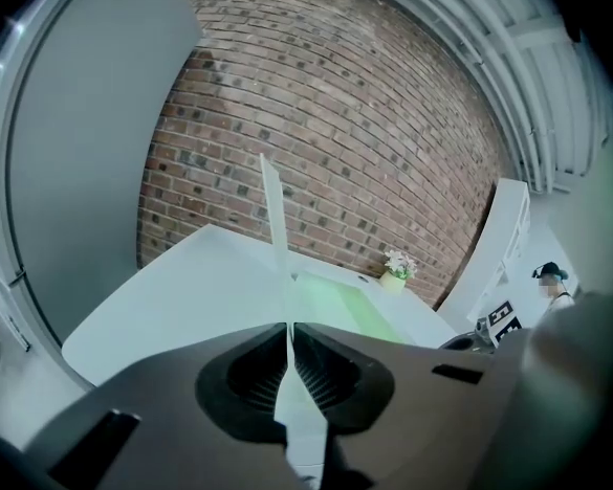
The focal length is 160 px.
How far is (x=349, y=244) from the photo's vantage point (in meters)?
0.775

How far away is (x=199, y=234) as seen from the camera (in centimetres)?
46.7

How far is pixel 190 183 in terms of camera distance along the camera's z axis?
1.712 ft

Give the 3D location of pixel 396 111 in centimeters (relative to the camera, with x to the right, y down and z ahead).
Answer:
(44.9, -64.1, 58.4)

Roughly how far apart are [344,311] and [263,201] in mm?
500

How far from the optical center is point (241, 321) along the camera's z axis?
9.91 inches

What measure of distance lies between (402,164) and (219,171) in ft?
2.768

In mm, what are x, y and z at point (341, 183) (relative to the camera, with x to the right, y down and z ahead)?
(152, -265, 659)

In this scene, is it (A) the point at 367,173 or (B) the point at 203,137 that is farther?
(A) the point at 367,173

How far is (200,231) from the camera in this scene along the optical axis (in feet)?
1.594

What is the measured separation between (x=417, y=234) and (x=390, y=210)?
0.277 metres

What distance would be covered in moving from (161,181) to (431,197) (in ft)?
4.489

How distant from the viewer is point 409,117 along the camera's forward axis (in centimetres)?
60.4

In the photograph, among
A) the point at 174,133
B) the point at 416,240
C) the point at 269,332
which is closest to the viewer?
the point at 269,332

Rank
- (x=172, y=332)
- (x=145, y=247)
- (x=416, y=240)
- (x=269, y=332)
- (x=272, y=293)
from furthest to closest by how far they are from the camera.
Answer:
1. (x=416, y=240)
2. (x=145, y=247)
3. (x=272, y=293)
4. (x=172, y=332)
5. (x=269, y=332)

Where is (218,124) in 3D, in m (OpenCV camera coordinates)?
(-0.331, -0.474, 0.469)

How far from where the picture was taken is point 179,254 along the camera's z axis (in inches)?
12.72

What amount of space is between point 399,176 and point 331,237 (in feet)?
1.526

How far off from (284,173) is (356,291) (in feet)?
1.663

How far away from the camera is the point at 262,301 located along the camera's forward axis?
33.0cm

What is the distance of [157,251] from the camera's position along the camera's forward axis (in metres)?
0.574

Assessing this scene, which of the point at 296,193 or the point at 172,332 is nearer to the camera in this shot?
the point at 172,332

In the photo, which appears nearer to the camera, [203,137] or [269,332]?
[269,332]
